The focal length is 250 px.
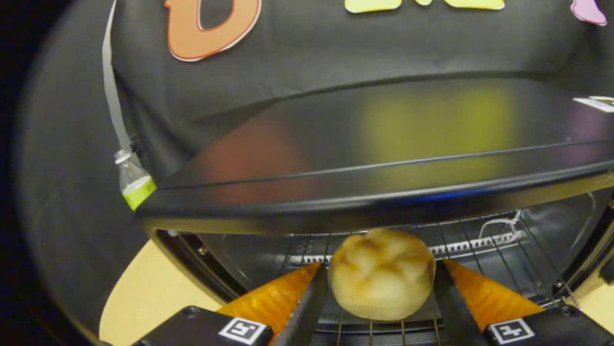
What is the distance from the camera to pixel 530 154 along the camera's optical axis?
6.3 cm

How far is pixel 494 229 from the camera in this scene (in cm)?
17.8

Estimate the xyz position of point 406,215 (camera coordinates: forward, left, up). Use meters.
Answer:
(0.068, -0.029, -0.015)

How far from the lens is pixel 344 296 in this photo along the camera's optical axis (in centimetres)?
13.4

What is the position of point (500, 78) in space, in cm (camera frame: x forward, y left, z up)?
(34.8, -36.9, 22.5)

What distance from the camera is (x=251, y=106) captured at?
501mm

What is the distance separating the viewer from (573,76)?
10.87 inches

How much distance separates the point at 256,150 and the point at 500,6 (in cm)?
58.1

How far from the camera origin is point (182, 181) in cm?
12.6

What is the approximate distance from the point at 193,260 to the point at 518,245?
0.876ft

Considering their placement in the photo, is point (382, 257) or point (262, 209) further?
point (382, 257)

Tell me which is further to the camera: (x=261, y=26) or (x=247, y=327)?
(x=261, y=26)

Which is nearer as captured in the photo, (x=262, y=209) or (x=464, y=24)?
(x=262, y=209)

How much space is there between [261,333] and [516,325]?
3.70 inches

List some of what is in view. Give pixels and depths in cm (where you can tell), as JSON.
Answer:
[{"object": "big black cloth", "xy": [383, 52], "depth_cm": 39.9}, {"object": "small clear bottle", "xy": [132, 183]}, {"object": "thin white strip", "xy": [107, 64]}]

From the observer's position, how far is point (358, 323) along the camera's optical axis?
6.44 inches

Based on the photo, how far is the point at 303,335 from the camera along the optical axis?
0.094m

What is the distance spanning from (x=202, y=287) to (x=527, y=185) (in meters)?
0.183
